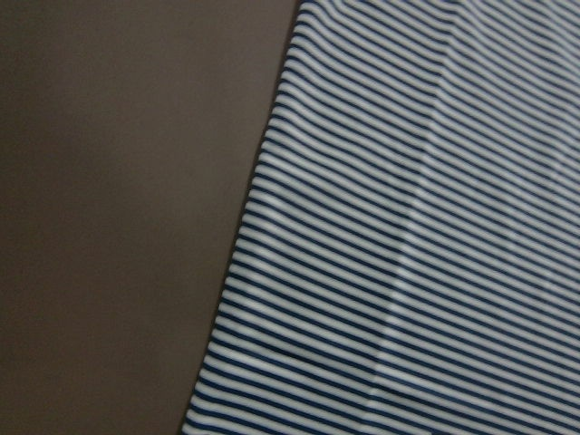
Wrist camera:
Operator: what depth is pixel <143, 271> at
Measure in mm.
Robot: about 194 mm
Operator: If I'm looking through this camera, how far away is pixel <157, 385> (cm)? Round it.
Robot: about 19 cm
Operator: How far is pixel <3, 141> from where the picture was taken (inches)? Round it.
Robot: about 7 in
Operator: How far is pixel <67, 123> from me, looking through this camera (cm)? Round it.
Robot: about 19 cm
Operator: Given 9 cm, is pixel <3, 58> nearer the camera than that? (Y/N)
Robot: N
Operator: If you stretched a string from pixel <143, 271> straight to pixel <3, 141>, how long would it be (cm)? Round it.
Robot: about 8 cm
